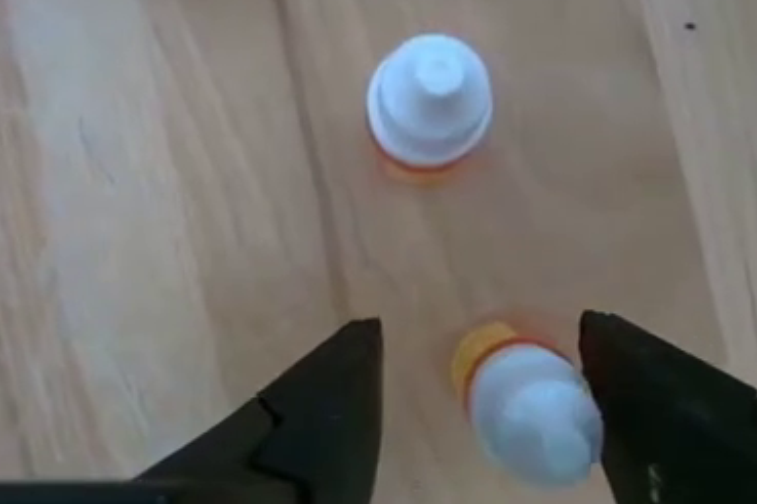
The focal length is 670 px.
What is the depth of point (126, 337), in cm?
12.2
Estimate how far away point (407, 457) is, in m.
0.12
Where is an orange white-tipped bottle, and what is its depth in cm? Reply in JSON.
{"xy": [536, 416], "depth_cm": 8.2}
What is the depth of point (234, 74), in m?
0.12
